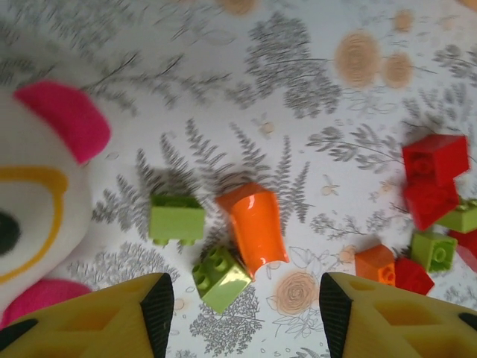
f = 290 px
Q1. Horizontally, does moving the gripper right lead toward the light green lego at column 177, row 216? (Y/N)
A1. N.

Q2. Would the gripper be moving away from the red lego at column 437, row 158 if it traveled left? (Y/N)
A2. Y.

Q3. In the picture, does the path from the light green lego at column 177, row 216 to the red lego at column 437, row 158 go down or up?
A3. Up.

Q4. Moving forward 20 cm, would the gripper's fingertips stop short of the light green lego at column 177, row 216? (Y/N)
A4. N.

